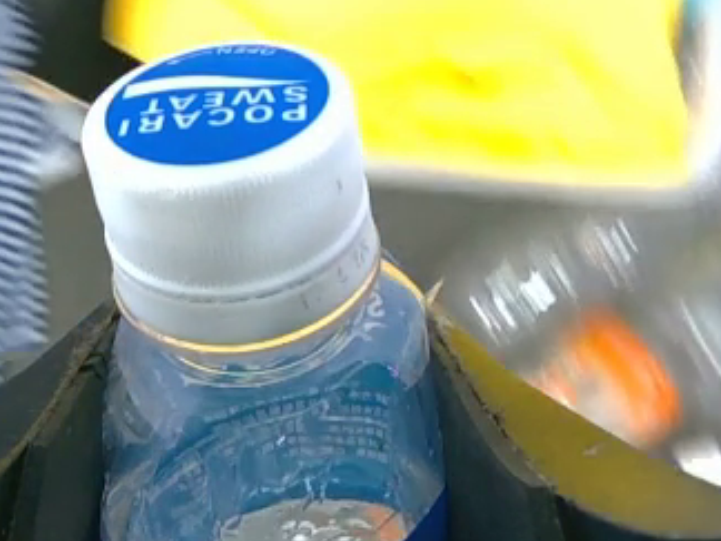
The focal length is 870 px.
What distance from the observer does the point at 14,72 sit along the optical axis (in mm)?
526

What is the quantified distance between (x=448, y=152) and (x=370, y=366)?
1.070ft

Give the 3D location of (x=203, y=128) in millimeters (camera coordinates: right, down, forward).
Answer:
(-17, -15, 93)

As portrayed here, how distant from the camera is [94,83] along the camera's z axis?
415 mm

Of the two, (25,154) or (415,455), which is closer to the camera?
(415,455)

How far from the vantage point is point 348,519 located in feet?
0.323

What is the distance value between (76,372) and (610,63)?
0.372 m

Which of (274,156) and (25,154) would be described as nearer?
(274,156)

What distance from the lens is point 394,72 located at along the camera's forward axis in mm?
397

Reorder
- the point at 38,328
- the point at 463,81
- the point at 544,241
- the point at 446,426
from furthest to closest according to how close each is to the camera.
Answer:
the point at 38,328 > the point at 544,241 > the point at 463,81 > the point at 446,426

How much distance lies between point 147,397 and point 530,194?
45.1 cm

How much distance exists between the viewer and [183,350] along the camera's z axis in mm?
100

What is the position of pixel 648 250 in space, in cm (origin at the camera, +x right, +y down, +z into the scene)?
(14.8, -1.1, 46.9)

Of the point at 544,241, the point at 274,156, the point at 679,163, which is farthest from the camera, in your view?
the point at 544,241

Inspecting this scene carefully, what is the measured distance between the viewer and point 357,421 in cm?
10.2

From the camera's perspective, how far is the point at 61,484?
0.092 meters

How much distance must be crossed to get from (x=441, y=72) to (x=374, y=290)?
30.2 centimetres

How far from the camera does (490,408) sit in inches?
3.91

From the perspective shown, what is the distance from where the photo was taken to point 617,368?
45.9 cm

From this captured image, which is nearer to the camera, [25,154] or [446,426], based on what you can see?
[446,426]

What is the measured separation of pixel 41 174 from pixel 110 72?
0.143 metres

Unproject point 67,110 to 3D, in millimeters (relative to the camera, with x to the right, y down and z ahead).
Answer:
(-152, -83, 434)
